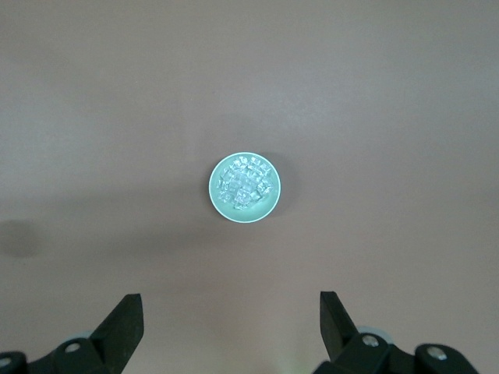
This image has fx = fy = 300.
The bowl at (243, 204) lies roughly 435 millimeters from the fingertips.
